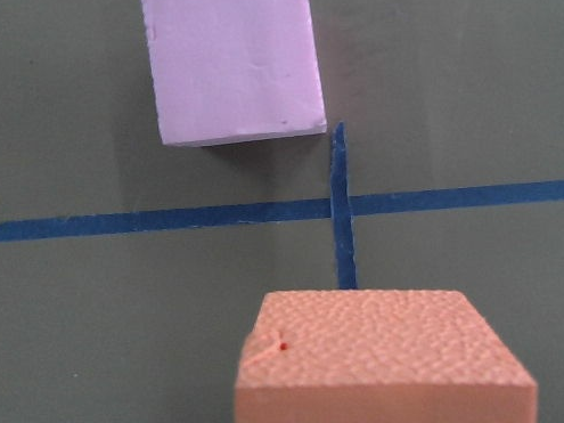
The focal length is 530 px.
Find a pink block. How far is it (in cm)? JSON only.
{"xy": [230, 41], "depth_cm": 19.8}
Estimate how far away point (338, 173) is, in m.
0.258
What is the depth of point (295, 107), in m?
0.198
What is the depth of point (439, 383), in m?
0.094
